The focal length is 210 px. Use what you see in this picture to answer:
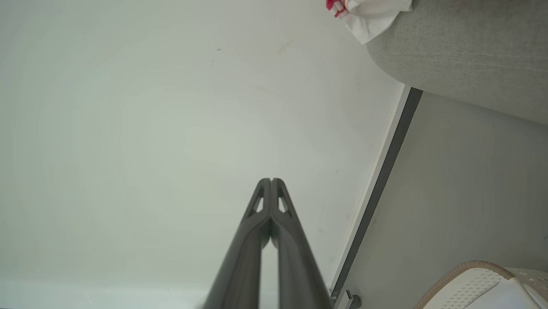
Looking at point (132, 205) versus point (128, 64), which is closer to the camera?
point (128, 64)

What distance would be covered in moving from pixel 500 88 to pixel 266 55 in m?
0.497

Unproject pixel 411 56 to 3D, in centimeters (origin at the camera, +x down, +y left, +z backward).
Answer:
(-11.8, -16.5, -25.8)

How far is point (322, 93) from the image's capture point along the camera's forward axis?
2.040ft

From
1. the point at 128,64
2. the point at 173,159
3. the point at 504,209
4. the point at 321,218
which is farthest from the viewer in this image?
the point at 321,218

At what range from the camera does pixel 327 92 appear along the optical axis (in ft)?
2.036

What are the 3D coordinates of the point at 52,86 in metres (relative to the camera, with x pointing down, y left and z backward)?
(-0.187, 0.608, -0.560)

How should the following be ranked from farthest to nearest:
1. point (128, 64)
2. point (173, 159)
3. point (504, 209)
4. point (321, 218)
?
point (321, 218), point (173, 159), point (128, 64), point (504, 209)

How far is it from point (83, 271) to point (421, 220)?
4.408 ft

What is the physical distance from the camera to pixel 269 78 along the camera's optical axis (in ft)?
1.958

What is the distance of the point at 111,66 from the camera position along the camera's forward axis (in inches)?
21.94

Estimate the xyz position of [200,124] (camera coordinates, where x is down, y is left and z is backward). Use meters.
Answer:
(-0.090, 0.222, -0.635)

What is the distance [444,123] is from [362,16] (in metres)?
0.474

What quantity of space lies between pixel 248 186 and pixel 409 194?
0.532 meters

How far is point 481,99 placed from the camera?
0.712 feet

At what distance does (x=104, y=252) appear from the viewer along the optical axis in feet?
2.669

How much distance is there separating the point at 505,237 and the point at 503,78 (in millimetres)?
421

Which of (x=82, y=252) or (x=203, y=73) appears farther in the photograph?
(x=82, y=252)

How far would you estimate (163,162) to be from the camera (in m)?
0.677

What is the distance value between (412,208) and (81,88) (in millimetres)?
1031

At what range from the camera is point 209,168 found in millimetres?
694

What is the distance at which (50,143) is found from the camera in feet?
2.036
